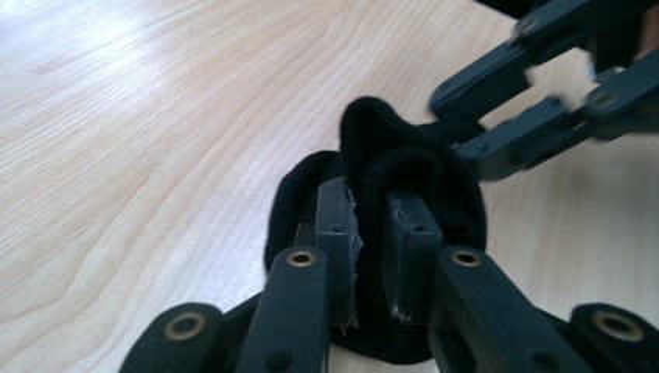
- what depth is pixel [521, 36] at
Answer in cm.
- About 14cm
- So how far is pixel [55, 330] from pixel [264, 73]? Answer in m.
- About 0.16m
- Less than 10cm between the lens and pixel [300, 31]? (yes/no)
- No
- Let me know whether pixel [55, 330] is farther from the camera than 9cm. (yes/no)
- Yes
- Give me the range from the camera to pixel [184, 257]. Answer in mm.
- About 141mm
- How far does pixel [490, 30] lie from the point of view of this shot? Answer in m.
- About 0.28m
